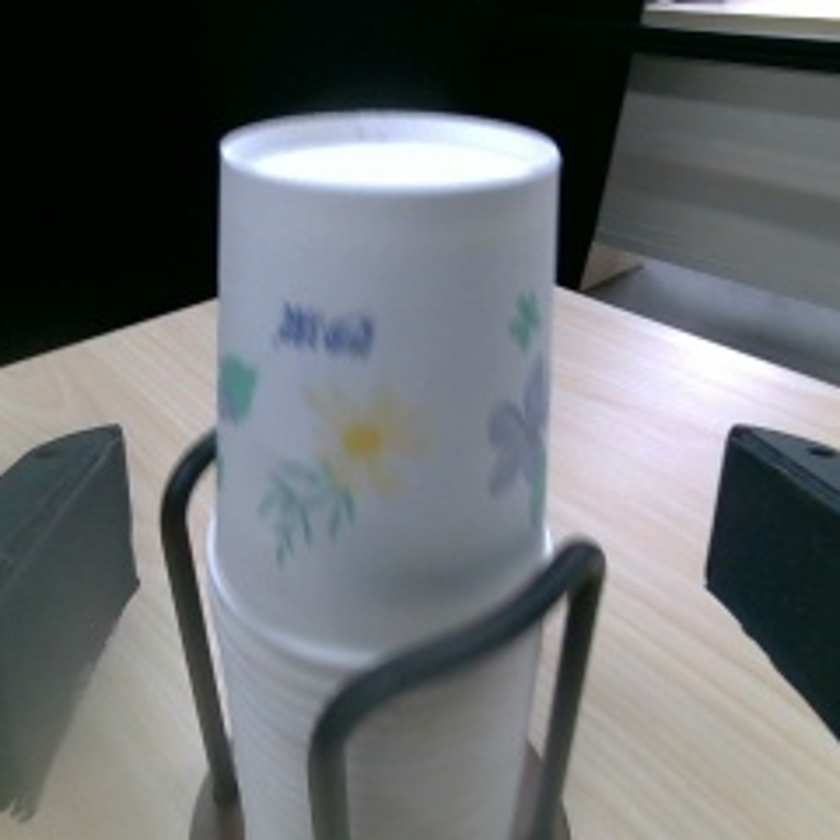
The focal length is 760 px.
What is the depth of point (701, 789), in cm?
23.2
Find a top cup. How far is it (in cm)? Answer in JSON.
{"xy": [386, 204], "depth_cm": 9.8}
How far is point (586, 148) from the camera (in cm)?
129.2
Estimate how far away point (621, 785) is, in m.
0.234
